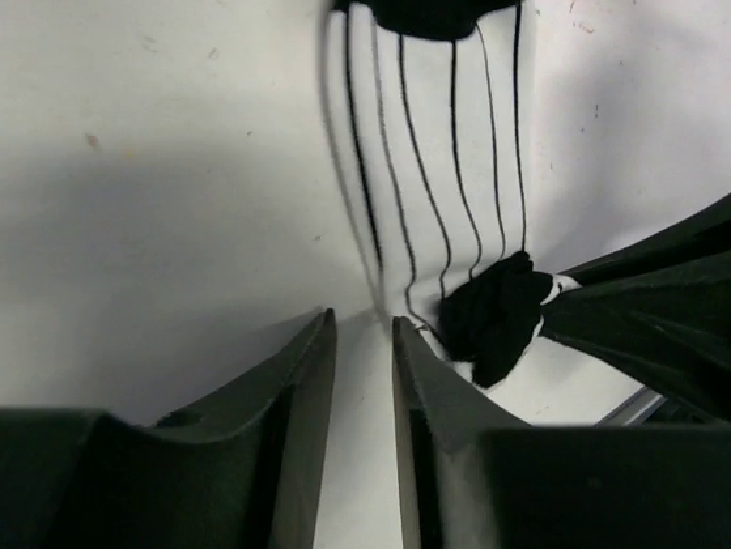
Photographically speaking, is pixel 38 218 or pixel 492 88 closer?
pixel 38 218

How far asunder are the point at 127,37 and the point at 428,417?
0.317ft

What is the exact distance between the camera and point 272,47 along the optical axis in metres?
0.128

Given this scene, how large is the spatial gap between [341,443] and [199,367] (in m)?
0.060

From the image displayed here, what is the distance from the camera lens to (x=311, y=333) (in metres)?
0.126

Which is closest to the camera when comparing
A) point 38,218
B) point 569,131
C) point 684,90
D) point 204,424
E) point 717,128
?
point 204,424

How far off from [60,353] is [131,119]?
0.052 metres

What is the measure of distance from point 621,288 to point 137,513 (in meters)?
0.170

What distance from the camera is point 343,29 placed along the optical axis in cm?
13.9

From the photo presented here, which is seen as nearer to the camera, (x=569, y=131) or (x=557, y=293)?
(x=557, y=293)

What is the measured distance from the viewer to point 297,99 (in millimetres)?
135

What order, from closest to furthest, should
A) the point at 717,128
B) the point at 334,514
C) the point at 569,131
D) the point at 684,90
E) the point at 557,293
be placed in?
1. the point at 334,514
2. the point at 557,293
3. the point at 569,131
4. the point at 684,90
5. the point at 717,128

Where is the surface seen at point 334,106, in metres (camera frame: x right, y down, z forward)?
(-0.009, -0.047, 0.142)

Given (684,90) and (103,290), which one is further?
(684,90)

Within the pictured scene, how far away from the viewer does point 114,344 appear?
0.116 meters

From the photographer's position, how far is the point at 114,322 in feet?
0.376

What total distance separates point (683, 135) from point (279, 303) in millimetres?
319

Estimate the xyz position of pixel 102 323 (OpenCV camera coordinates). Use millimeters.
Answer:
(-57, 11, 113)

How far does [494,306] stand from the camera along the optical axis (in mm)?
177

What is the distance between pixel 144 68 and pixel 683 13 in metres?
0.323

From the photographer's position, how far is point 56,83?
100 mm

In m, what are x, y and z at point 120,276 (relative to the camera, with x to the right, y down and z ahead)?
(-0.054, 0.000, 0.114)

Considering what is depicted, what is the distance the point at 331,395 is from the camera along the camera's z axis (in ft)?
0.526
